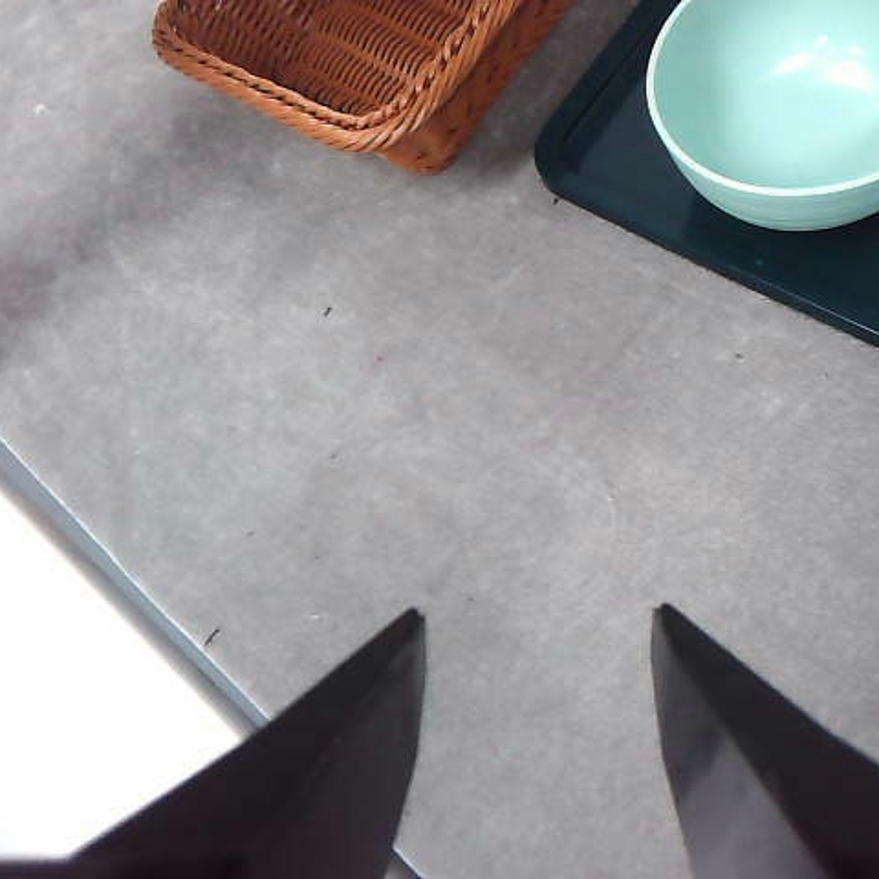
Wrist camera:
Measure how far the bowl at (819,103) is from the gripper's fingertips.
30.5 centimetres
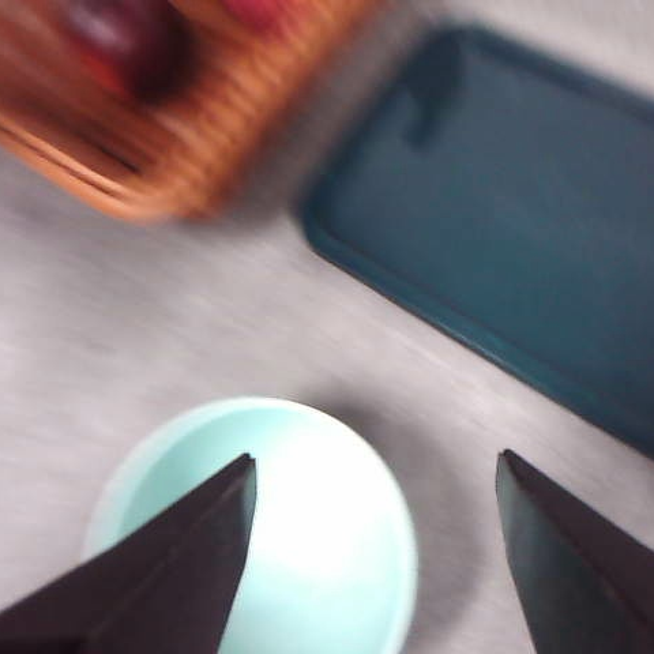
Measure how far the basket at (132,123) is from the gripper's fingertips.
31.5 centimetres
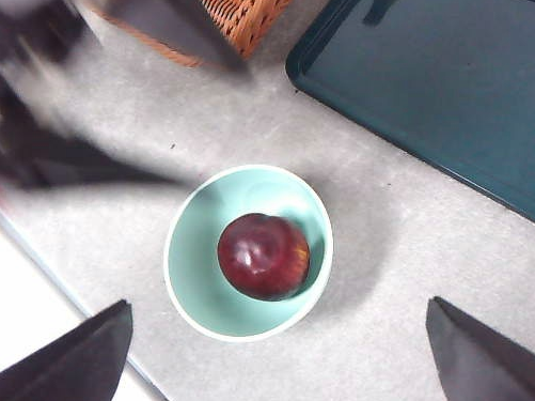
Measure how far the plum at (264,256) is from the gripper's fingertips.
18.6 centimetres
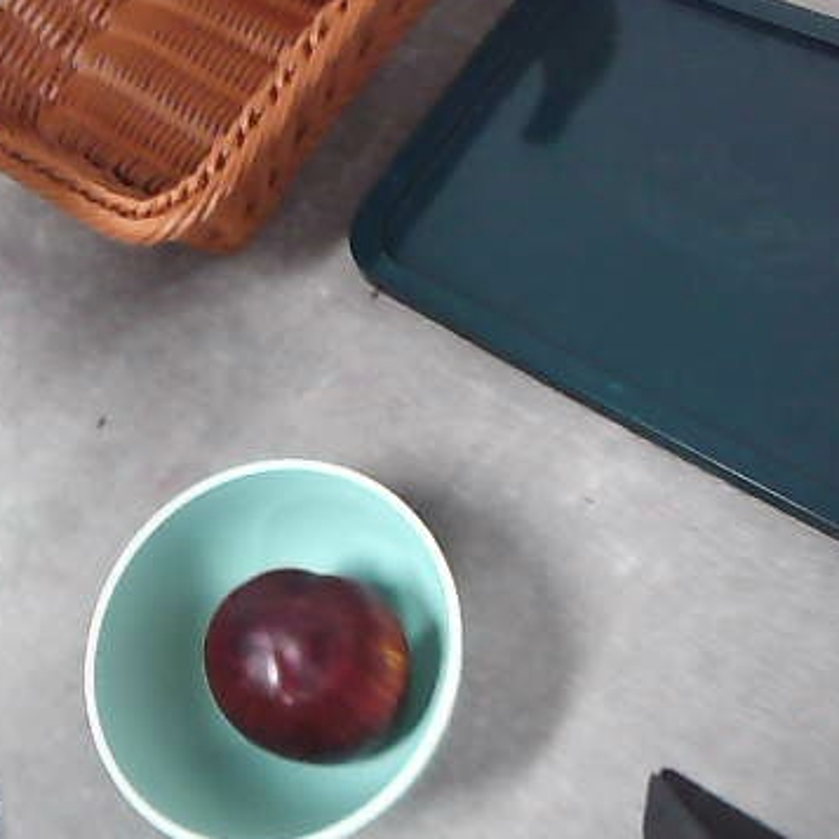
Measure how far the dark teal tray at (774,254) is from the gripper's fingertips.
30.3 centimetres
